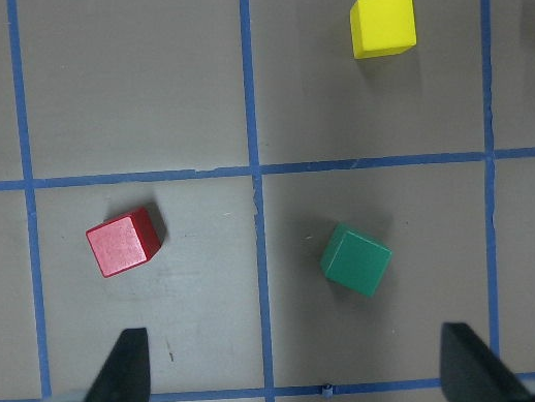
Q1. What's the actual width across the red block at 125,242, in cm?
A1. 6.3 cm

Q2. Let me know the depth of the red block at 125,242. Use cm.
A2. 45.5 cm

